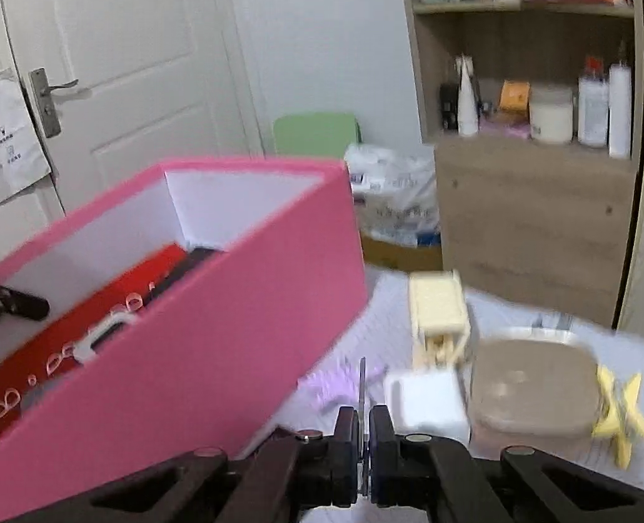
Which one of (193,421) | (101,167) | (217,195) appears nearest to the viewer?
(193,421)

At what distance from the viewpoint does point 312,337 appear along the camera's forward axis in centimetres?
28.5

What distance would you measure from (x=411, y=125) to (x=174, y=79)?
0.77m

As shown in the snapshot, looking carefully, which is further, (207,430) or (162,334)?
(207,430)

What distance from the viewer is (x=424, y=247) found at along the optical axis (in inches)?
49.59

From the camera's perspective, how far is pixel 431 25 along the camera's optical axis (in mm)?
918

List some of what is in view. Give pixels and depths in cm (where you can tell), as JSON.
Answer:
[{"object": "yellow star clip", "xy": [621, 406], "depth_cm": 19.3}, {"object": "purple starfish", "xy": [327, 381], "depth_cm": 27.7}, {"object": "gold-lidded tin", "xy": [536, 390], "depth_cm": 20.7}, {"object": "thin silver key", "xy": [362, 387]}, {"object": "white charger", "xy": [427, 403], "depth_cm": 22.4}, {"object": "pink box", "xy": [177, 368], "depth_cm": 19.7}]

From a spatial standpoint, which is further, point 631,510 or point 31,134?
point 31,134

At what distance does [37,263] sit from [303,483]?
312mm

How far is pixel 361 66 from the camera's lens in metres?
1.35

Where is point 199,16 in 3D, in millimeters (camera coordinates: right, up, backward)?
(-429, 843, -1397)

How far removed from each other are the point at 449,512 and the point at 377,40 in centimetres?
140.1

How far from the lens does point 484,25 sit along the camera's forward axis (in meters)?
1.00

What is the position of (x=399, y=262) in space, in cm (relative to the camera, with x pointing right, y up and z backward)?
(22.3, -0.3, -133.8)

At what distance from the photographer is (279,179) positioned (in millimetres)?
322

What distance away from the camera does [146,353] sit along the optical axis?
18.2 cm

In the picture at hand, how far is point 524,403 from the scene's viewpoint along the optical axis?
203 mm

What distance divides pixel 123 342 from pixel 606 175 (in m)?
0.87
